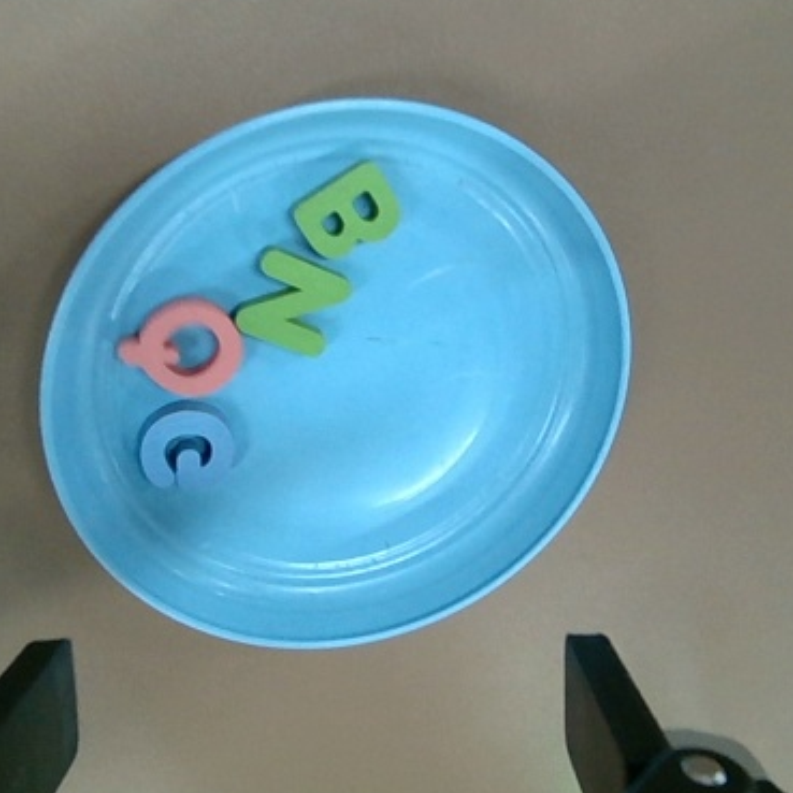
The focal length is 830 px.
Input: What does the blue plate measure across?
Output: 19.3 cm, roughly.
